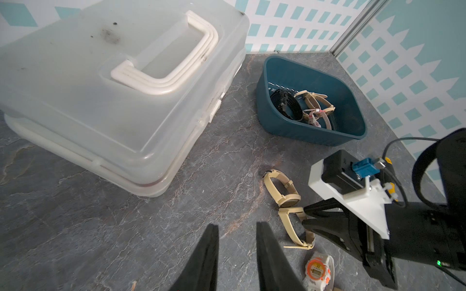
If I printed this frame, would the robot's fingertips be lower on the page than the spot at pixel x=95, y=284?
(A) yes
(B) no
(B) no
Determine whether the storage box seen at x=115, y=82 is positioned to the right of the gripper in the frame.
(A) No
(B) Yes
(A) No
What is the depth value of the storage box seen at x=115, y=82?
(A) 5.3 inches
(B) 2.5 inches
(A) 5.3 inches
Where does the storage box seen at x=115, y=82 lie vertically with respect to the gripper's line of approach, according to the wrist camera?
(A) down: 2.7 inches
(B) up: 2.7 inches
(B) up: 2.7 inches
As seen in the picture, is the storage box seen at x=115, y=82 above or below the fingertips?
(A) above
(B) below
(A) above
